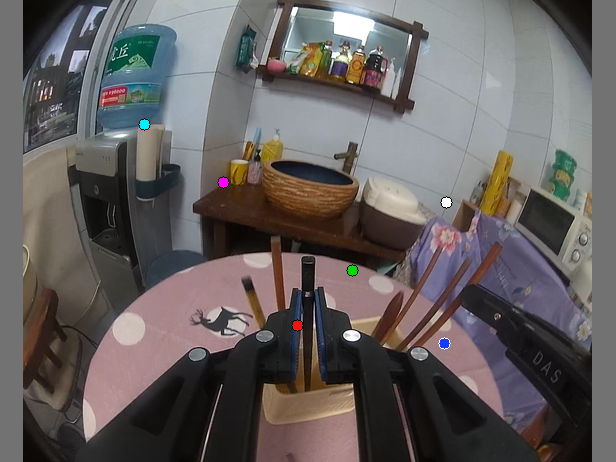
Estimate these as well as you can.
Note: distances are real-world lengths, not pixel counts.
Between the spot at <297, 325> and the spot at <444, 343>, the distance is 471 millimeters.
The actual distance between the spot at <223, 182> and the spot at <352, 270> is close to 706 millimeters.
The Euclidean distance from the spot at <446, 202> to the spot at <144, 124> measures 1491 millimeters.
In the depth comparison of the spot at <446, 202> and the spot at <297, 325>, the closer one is the spot at <297, 325>.
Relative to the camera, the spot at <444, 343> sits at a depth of 379 millimeters.
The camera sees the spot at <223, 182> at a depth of 921 millimeters.
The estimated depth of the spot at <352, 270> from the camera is 558 millimeters.
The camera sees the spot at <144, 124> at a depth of 521 millimeters.
